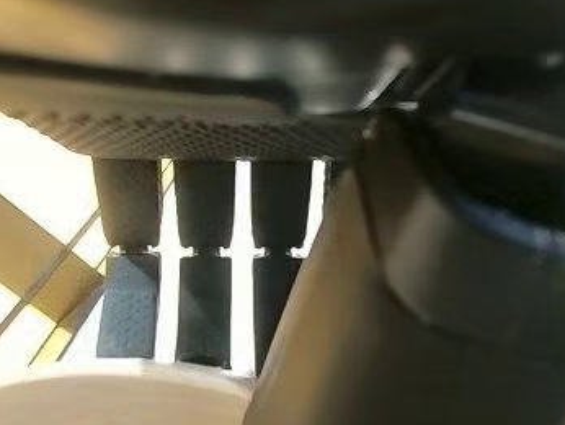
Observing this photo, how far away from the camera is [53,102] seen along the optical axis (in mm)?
68

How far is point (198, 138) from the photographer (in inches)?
3.41

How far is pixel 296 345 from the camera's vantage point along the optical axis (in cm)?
6.5

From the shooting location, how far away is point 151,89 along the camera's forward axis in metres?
0.064

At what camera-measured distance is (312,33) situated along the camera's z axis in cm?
5.5

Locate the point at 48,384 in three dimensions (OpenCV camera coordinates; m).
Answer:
(-0.048, 0.035, 0.095)

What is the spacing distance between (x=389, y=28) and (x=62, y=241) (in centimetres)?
80.0

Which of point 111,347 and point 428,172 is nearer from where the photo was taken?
point 428,172

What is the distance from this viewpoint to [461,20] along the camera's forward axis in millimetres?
52

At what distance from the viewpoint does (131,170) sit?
0.366ft

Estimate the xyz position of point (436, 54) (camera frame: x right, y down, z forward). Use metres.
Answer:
(0.016, -0.016, 0.055)

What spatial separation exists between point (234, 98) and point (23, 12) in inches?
0.98

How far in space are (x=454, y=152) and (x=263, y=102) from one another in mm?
25

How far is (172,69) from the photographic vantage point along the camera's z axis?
2.34 inches

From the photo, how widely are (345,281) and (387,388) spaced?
1.3cm

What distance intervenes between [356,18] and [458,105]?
14mm

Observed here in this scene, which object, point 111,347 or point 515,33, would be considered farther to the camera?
point 111,347

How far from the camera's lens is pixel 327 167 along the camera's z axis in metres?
0.112

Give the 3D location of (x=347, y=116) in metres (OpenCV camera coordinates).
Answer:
(0.009, -0.013, 0.072)

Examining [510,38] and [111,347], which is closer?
[510,38]
